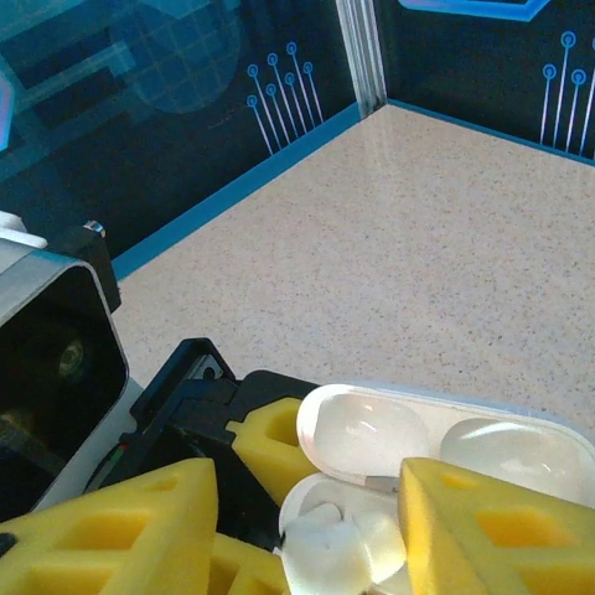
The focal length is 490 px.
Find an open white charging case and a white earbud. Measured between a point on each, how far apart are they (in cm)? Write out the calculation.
Open white charging case: pixel (460, 454), depth ≈ 9.4 cm
White earbud: pixel (330, 544), depth ≈ 8.7 cm
Offset across the image ≈ 2.9 cm
Depth offset = 9.4 − 8.7 = 0.7 cm
Straight-line distance = √(offset across the image² + depth offset²) = √(2.9² + 0.7²) = 3.0 cm
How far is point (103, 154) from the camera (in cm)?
65.9
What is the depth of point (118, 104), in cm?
64.0
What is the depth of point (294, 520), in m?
0.10
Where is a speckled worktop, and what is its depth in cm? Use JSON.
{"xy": [460, 224], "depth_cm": 56.7}
